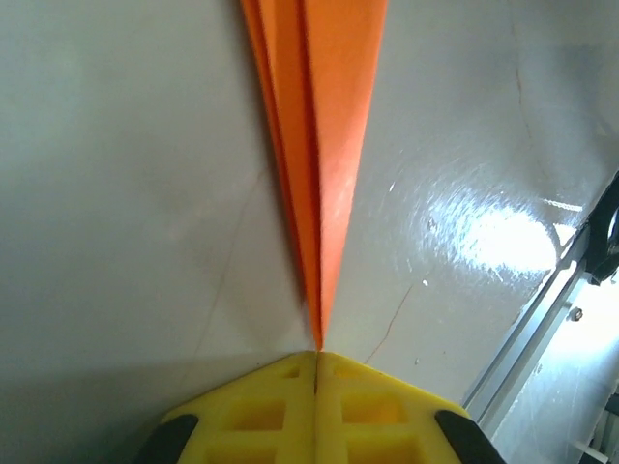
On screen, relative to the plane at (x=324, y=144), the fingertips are lower.
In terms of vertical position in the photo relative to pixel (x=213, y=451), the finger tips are further up.
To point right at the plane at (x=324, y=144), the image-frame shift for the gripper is up.
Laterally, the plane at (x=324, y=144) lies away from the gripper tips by 0.1 cm to the right.
